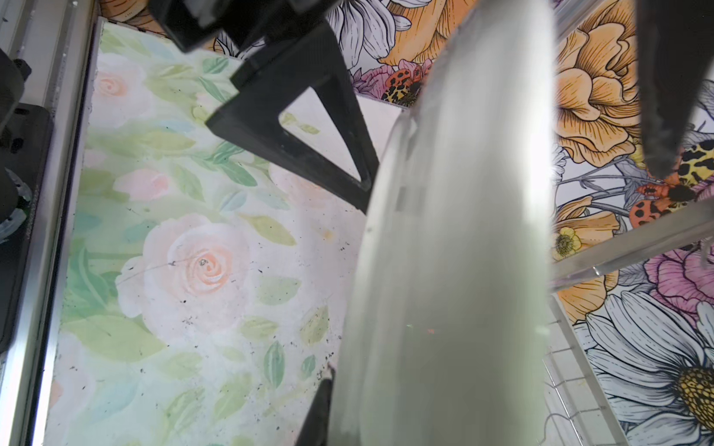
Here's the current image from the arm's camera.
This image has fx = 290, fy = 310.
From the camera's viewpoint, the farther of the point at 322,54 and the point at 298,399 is the point at 298,399.
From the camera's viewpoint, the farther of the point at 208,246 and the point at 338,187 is the point at 208,246.
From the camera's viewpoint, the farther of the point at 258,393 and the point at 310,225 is the point at 310,225.
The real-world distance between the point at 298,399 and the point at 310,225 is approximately 174 mm.
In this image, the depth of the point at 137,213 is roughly 270 mm.
